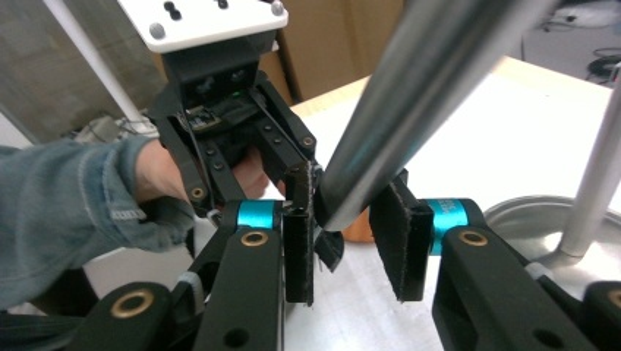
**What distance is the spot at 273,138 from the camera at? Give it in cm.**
Its depth is about 18.4 cm.

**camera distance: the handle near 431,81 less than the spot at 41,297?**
Yes.

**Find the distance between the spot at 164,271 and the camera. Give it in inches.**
50.8 in from the camera.

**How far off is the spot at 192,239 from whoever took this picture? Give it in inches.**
That's 15.7 in.

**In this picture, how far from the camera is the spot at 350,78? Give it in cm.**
Estimated at 191.9 cm.

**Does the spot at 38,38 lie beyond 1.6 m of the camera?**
Yes.

